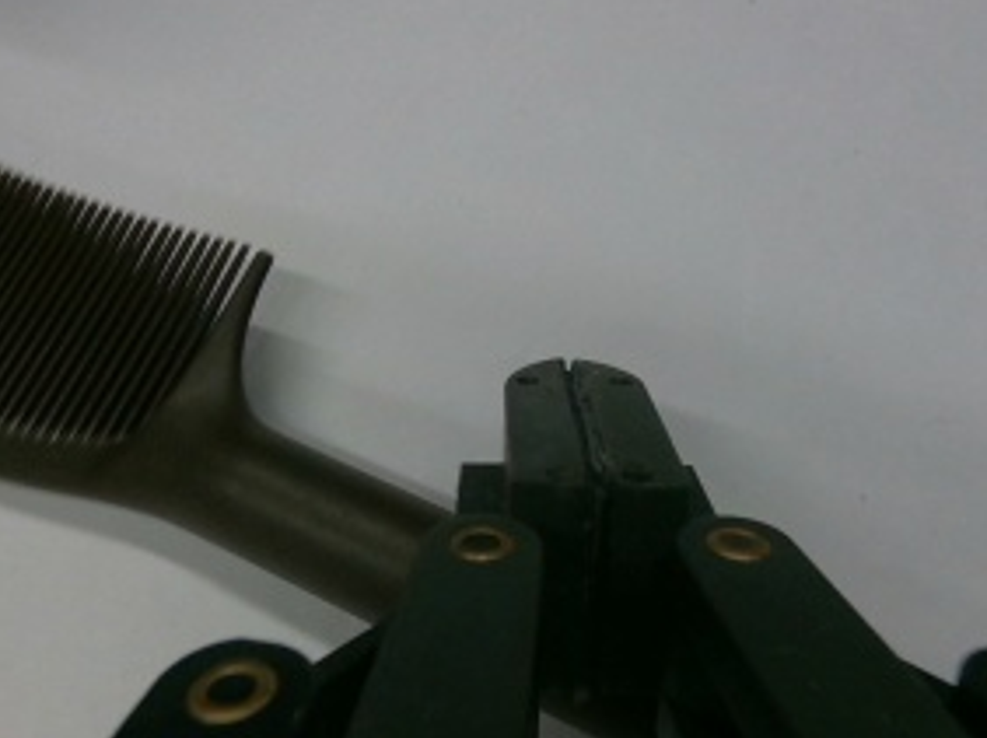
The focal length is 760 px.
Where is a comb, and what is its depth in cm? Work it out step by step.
Location: (12, 320)
Edges: (53, 488), (152, 223)
Span in the image = √((152 - 53)² + (488 - 223)²) = 283 px
Actual span ≈ 4.7 cm
Depth = focal length × actual span / span in the image = 760 × 4.7 / 283 = 12.6 cm
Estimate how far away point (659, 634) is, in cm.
7.8
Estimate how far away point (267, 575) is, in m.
0.101
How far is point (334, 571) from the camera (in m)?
0.090
